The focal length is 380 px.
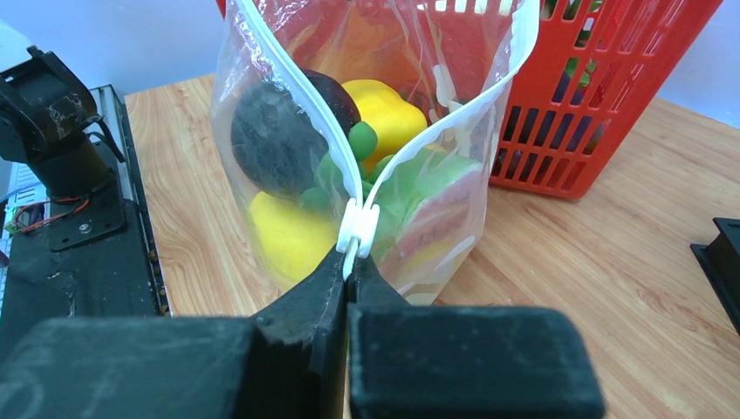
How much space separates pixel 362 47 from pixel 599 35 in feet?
0.610

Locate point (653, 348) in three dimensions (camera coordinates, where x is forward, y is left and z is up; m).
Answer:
(0.285, -0.221, -0.109)

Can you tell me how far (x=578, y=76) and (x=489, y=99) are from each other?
0.215 m

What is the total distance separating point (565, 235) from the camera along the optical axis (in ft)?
1.220

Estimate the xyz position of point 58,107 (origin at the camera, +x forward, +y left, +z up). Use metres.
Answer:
(0.354, 0.295, 0.095)

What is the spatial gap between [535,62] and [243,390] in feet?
1.099

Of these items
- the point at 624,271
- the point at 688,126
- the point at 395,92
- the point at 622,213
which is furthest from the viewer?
the point at 688,126

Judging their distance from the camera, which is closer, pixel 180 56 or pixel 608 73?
pixel 608 73

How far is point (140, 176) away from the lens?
1.542 feet

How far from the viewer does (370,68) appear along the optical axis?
0.749 feet

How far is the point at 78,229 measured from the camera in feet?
1.286

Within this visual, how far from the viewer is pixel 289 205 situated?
6.62 inches

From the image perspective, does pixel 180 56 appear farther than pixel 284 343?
Yes

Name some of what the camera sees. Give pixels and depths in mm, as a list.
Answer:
- zipper (291, 84): 130 mm
- white slider (359, 227): 115 mm

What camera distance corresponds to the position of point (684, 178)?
42.6cm

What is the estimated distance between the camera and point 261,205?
0.579 feet

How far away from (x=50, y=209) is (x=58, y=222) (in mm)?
31

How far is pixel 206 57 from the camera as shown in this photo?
0.711 metres
